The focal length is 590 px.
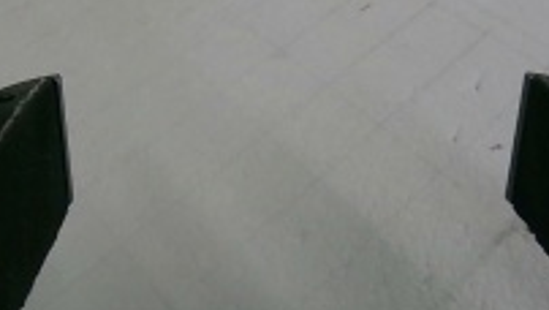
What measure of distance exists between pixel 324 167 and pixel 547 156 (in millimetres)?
68

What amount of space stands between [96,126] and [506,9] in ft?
0.420

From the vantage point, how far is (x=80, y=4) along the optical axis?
0.629 ft

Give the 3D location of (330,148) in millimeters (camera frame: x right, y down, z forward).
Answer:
(14, -2, 158)

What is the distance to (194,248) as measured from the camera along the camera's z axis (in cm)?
14.3

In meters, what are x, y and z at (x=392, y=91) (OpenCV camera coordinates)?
(0.033, -0.018, 0.167)

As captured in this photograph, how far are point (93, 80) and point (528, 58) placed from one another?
126 mm

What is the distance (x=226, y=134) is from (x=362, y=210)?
41 millimetres

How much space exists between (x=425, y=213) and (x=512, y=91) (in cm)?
4.7

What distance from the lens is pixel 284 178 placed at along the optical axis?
0.502 ft

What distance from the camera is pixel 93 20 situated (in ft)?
0.614

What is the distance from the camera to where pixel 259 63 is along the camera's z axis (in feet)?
0.572

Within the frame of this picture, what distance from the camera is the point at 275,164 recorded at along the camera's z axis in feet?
0.510

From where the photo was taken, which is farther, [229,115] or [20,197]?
[229,115]

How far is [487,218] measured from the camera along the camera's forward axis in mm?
145

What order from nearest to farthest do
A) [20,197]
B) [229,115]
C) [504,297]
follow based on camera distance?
[20,197] → [504,297] → [229,115]

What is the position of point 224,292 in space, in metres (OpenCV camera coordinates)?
(-0.012, 0.031, 0.138)

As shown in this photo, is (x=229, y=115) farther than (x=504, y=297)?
Yes

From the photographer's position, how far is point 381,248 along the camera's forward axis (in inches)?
5.60

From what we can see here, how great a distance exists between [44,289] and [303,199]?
6.5 centimetres

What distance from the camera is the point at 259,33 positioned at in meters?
0.181

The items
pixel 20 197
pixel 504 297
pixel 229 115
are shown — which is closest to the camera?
pixel 20 197

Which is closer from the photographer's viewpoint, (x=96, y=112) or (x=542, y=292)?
(x=542, y=292)
